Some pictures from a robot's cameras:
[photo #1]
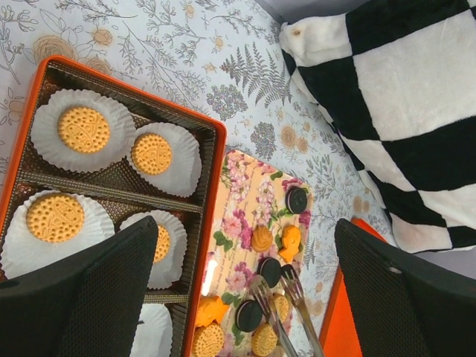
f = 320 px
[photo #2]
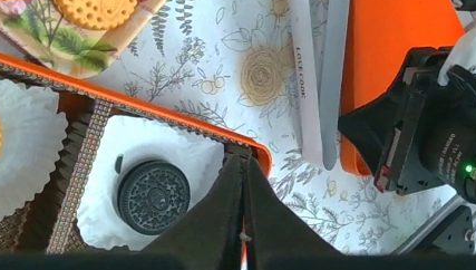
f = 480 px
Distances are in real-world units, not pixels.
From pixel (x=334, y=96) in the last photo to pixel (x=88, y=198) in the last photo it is 208 mm.
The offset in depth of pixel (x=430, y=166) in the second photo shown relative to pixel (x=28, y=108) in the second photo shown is 59 mm.
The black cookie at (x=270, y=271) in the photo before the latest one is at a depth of 496 mm.
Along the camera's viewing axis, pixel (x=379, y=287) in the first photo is 97 mm out.
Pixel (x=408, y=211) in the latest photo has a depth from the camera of 505 mm.
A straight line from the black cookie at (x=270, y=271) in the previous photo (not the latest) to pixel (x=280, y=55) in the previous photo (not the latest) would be 361 mm long.
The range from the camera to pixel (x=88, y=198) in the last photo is 289 mm.
